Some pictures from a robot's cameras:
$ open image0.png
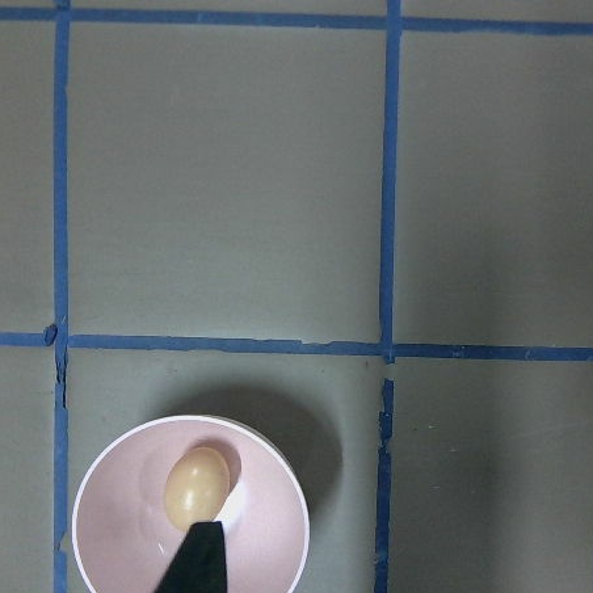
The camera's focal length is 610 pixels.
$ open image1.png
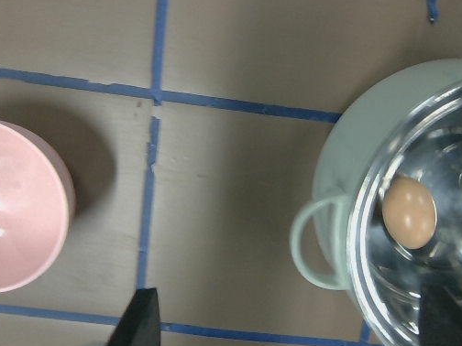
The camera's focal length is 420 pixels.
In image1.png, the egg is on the right.
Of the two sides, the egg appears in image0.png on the left.
